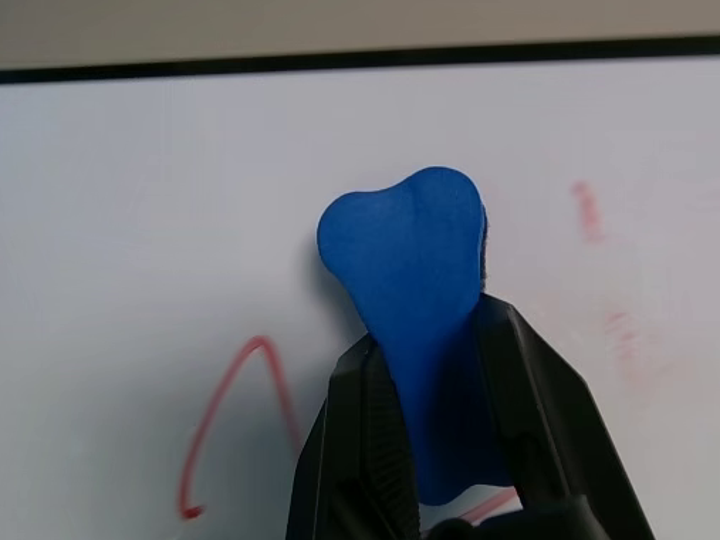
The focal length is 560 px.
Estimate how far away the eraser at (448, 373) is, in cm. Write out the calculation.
True span ≈ 7.3 cm
Edges: (388, 188), (484, 483)
Span in the image = sqrt((484 - 388)^2 + (483 - 188)^2) = 310 px
Depth = focal length * true span / span in the image = 560 * 7.3 / 310 = 13.2 cm
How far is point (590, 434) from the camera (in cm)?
8.5
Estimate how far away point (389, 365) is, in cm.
12.6
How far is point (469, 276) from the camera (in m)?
0.12
